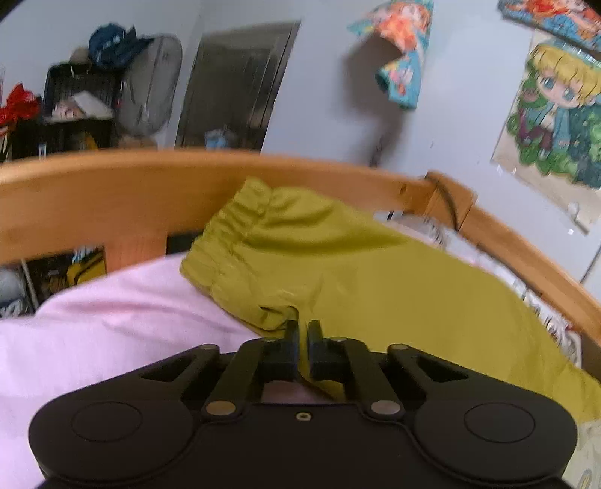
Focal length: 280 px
Question: The spot at pixel (286, 144) or the spot at pixel (187, 106): which one is nearer the camera? Tell me briefly.
Answer: The spot at pixel (286, 144).

Question: Tell me the distance from the viewpoint to the spot at pixel (477, 237). Tell me briefly.
Answer: Around 48.1 centimeters.

Question: How distant is the spot at pixel (477, 237) from the spot at pixel (286, 144)? Answer in a sentence.
Answer: That's roughly 78.1 centimeters.

